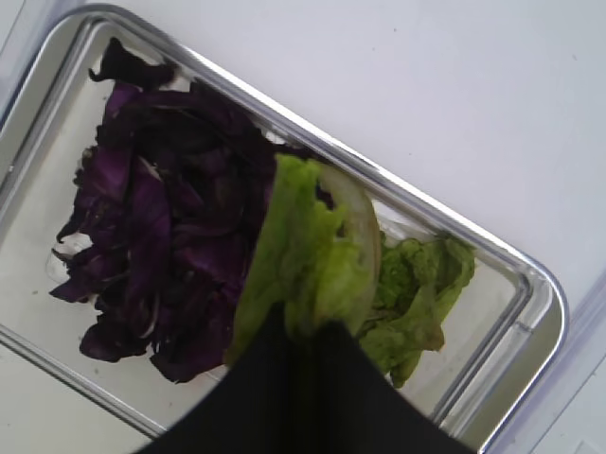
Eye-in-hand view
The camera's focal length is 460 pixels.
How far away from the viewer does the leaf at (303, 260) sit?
104 mm.
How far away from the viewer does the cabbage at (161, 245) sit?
206 mm.
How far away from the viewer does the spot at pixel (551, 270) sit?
216 mm.
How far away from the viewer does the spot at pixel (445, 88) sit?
210 mm.
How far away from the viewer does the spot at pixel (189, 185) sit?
197 mm.
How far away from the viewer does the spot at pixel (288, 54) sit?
213 mm.
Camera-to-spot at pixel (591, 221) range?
212 mm.
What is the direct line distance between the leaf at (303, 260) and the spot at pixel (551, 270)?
161 mm.
